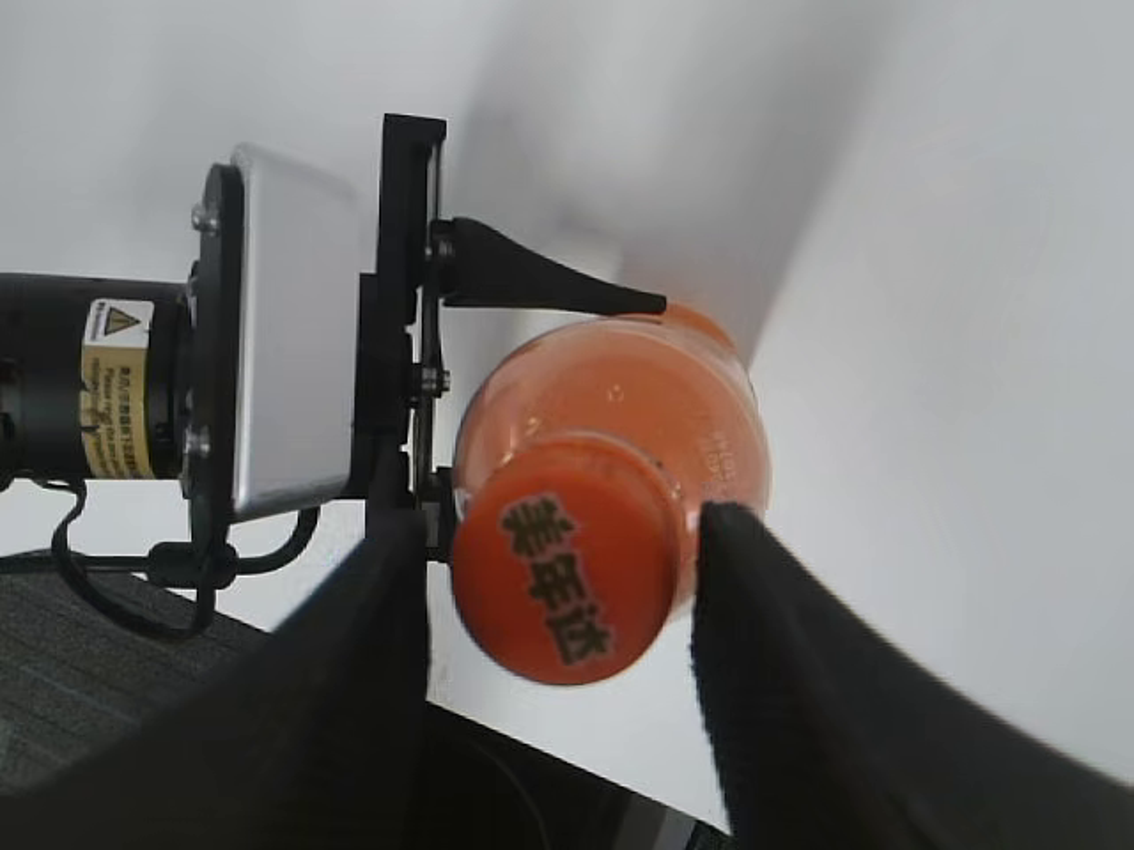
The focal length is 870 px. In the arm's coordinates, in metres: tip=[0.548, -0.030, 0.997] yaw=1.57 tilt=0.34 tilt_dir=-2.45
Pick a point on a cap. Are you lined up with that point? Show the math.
Cap: at (564, 581)
Going straight down, the gripper lands at: (562, 575)
Gap right in the image ~ 0.003 m
Gap up in the image ~ 0.004 m
Image right, in the arm's axes = (cos(yaw), sin(yaw)) = (cos(1.57), sin(1.57)) = (0.001, 1.000)
Image up, in the arm's axes = (-sin(yaw), cos(yaw)) = (-1.000, 0.001)
Move = gap right * image right + gap up * image up = 0.003 * (0.001, 1.000) + 0.004 * (-1.000, 0.001) = (-0.004, 0.003) m
Target = tip + move = (0.548, -0.030) + (-0.004, 0.003) = (0.544, -0.027) m
Distance to move = sqrt((-0.004)**2 + 0.003**2) = 0.005 m
Lined up (within 0.02 m)? 0.005 < 0.02, so yes
